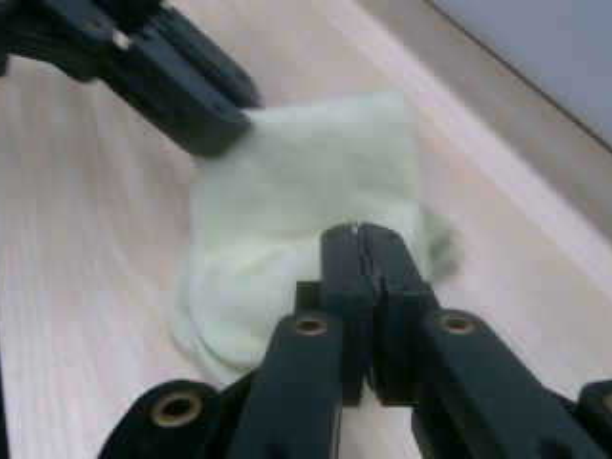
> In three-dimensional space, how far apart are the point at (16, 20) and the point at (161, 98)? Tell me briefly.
Looks like 3.7 cm.
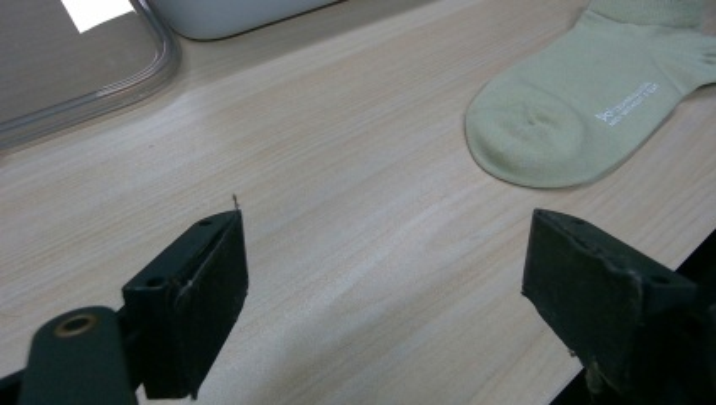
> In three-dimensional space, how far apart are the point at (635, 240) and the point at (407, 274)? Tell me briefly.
Looks like 10.2 cm.
